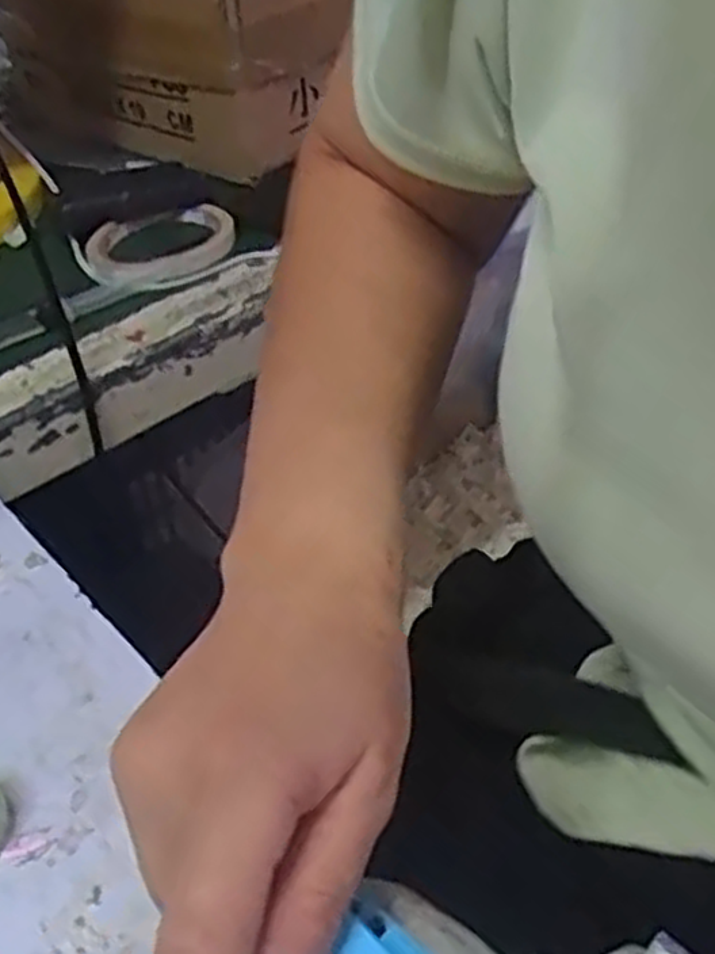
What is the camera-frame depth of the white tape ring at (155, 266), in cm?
64.9
